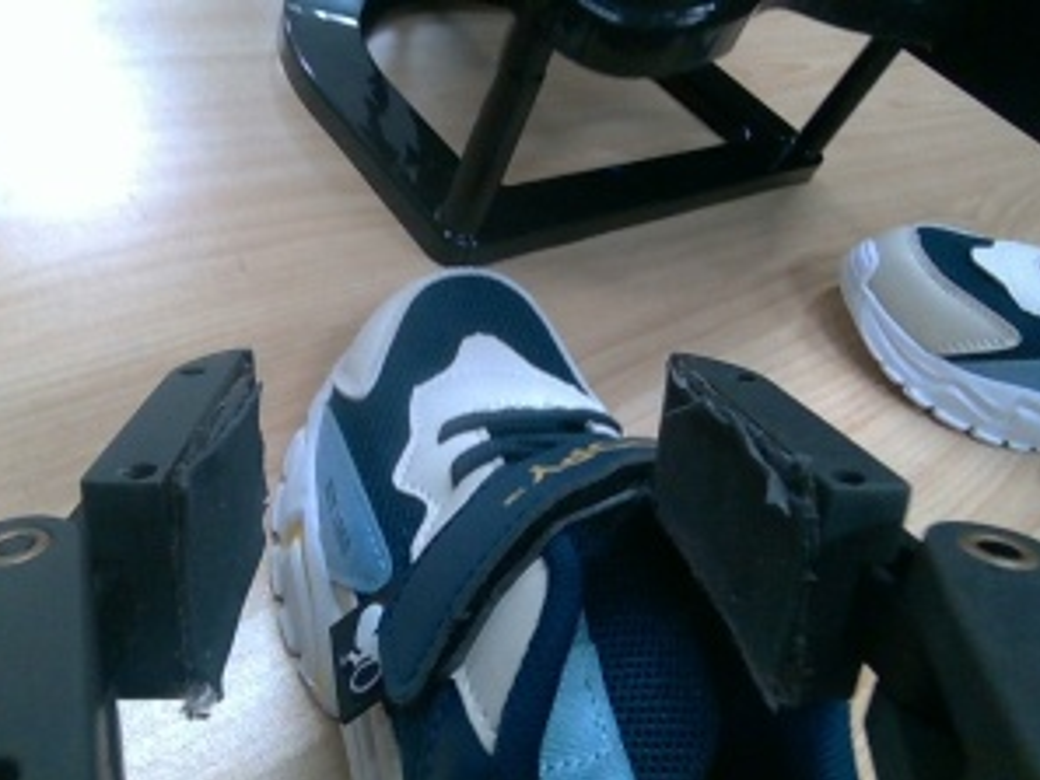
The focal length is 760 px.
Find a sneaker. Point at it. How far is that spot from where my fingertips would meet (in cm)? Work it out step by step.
Where the fingertips would meet: pixel (446, 386), depth ≈ 10.8 cm
Sneaker: pixel (1010, 323), depth ≈ 29.0 cm
Forward = object depth − fingertip depth = 29.0 − 10.8 = 18.2 cm
Right of the fingertips ≈ 22.6 cm
Down from the fingertips ≈ -3.3 cm
Total distance = √(forward² + right² + down²) = √(18.2² + 22.6² + (-3.3)²) = 29.2 cm
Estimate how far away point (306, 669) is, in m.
0.18
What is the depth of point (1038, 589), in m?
0.06
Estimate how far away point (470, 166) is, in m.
0.27
